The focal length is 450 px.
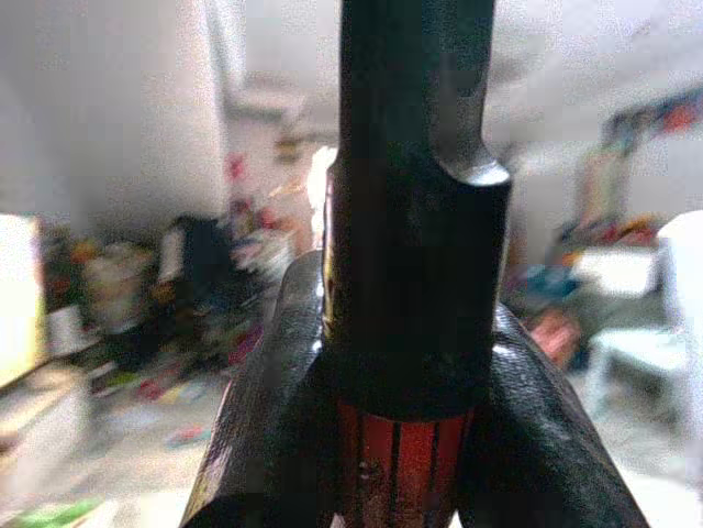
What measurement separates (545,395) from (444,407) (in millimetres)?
13

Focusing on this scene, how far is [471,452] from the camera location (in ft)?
0.199

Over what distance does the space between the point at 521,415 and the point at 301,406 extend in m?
0.028

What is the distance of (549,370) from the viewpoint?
60 mm

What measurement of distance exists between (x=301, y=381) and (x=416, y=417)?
1.6 cm

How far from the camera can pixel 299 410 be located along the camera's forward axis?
0.182 ft

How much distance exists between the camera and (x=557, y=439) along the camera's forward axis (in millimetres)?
54

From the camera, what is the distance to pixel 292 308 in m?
0.068

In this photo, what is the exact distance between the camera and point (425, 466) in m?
0.062

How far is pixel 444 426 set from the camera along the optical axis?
0.060 meters

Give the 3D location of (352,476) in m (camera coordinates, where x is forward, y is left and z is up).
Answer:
(0.064, 0.001, -0.030)

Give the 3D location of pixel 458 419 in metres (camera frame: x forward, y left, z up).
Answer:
(0.060, -0.014, -0.021)

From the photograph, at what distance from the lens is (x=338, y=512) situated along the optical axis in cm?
6.6

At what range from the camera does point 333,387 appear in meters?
0.062

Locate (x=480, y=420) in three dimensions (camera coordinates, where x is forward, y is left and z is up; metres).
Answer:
(0.060, -0.017, -0.021)
